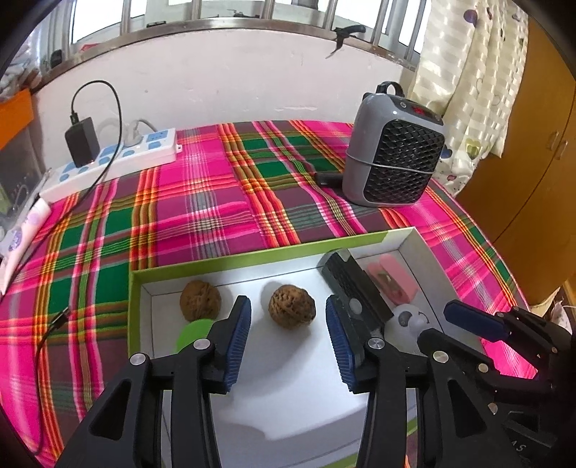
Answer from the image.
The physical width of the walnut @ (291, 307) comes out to 3cm.
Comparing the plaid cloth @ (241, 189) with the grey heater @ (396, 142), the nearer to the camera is the grey heater.
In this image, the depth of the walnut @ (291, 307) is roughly 14cm.
